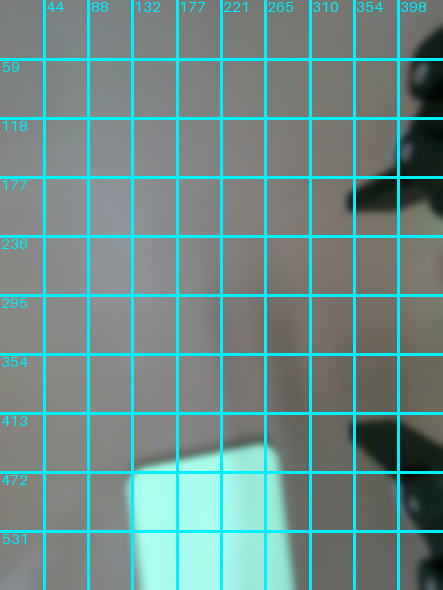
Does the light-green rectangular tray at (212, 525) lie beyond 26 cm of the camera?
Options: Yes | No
Yes
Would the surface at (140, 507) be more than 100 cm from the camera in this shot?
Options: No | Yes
No
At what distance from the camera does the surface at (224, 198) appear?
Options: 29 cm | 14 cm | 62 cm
62 cm
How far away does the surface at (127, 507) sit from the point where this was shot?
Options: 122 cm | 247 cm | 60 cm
60 cm
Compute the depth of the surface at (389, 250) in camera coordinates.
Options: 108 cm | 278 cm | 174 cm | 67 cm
67 cm
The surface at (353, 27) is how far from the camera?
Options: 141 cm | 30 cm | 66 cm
66 cm
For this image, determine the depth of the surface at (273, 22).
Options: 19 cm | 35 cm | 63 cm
63 cm
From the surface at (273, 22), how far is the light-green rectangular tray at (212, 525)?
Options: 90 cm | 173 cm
90 cm
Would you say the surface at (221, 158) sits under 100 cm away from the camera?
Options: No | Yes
Yes
